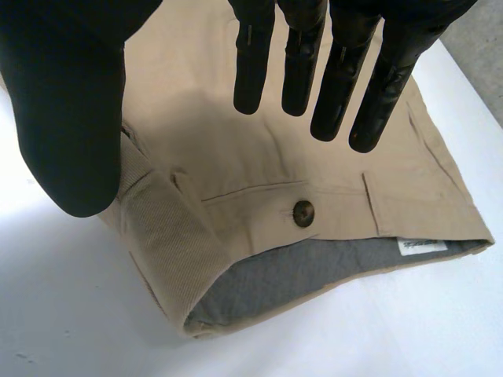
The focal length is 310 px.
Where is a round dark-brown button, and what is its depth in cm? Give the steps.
Position in the image: (305, 213)
Edge pixels: (303, 200), (303, 228)
Size in pixels = 228 - 200 = 28 px
True size ≈ 2.1 cm
Distance from the camera = focal length × true size / size in pixels = 310 × 2.1 / 28 = 23.2 cm
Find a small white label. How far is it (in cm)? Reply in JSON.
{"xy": [423, 246], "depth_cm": 28.2}
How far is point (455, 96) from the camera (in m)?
0.535
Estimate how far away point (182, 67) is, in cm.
22.9
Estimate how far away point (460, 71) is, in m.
0.595
